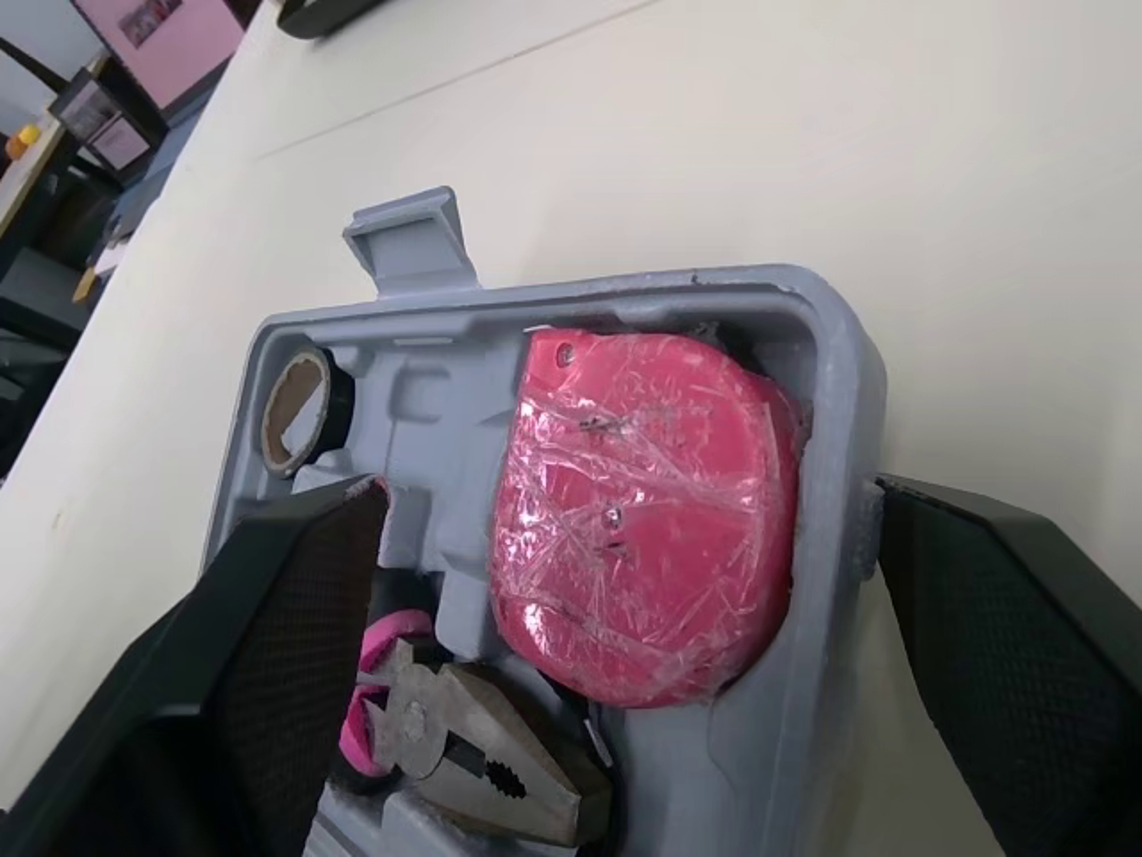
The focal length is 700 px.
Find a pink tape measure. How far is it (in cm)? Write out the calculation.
Pixel: (653, 499)
Endpoints: (629, 708), (657, 334)
Apparent size = sqrt((657 - 629)**2 + (708 - 334)**2) = 375 px
Actual size ~ 5.8 cm
Distance from the camera = focal length * actual size / apparent size = 700 * 5.8 / 375 = 10.8 cm
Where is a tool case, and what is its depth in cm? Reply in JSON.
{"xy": [835, 375], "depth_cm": 9.2}
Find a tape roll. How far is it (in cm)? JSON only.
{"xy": [300, 402], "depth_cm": 19.4}
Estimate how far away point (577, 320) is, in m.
0.126
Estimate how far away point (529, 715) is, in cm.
12.7
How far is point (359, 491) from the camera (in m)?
0.093
